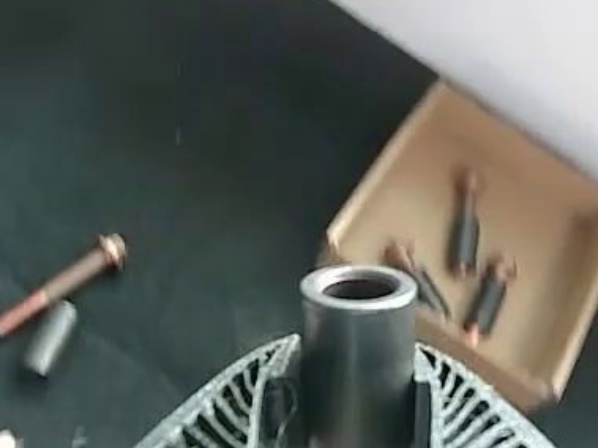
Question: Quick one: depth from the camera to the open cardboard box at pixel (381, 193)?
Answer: 48 centimeters

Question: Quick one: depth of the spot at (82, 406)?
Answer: 38 centimeters

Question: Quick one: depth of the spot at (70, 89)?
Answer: 48 centimeters

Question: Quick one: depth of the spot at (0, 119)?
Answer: 46 centimeters

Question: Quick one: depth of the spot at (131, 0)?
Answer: 53 centimeters

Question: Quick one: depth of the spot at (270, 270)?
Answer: 44 centimeters

